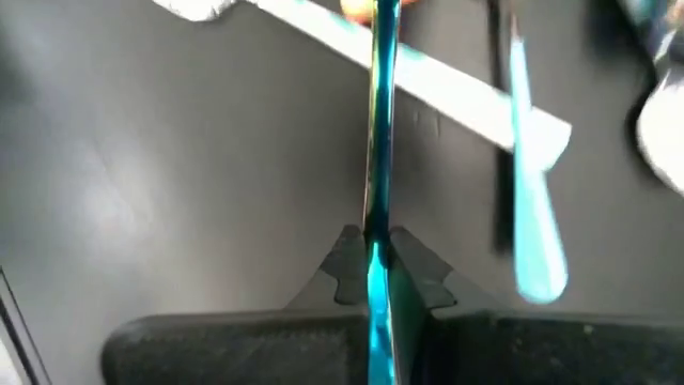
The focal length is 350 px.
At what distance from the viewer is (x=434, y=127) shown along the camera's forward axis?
0.145 meters

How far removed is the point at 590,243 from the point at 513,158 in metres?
0.051

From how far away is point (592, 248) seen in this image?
0.482 feet

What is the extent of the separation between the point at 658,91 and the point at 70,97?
248mm

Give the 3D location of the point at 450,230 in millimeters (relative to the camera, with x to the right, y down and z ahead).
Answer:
(48, 18, 153)

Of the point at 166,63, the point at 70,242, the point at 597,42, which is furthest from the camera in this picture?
the point at 70,242

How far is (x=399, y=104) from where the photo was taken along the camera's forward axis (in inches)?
5.70

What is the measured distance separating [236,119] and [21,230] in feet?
0.457

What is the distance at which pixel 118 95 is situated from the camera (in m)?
0.162

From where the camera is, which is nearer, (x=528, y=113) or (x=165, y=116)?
(x=528, y=113)

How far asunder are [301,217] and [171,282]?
0.080 meters

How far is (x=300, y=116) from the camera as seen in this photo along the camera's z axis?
0.152 meters

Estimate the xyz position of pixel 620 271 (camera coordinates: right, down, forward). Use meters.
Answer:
(0.119, 0.035, 0.147)

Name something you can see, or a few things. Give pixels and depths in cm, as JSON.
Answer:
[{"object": "silver spoon", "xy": [428, 79], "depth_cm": 13.5}, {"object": "blue spoon", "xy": [533, 203], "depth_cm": 13.3}, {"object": "shiny rainbow spoon", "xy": [382, 128], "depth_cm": 9.8}]

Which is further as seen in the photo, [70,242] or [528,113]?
[70,242]

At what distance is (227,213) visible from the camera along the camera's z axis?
16.7cm

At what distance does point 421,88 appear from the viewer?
0.136 metres

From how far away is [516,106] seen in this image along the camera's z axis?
0.133 metres
